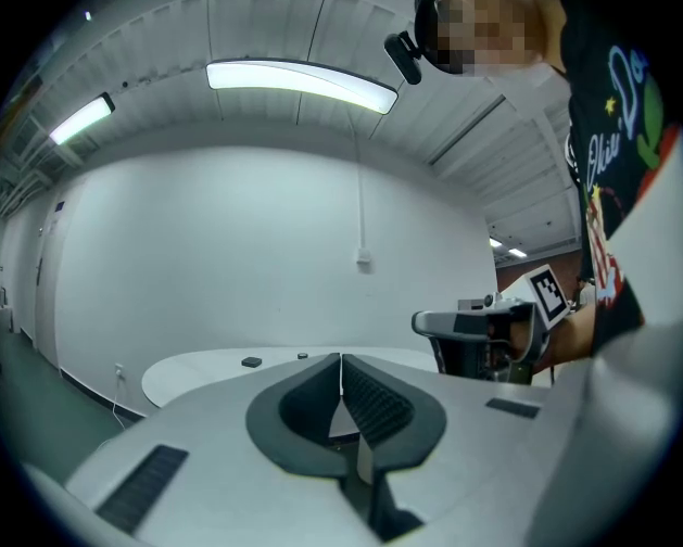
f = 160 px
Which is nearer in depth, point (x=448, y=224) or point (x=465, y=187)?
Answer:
Point (x=448, y=224).
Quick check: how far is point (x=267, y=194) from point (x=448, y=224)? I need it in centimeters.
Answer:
My estimate is 172.9 cm.
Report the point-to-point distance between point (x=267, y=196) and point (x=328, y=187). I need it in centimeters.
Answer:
Close to 45.7 cm.
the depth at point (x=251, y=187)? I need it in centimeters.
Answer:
Maybe 99.8 cm.
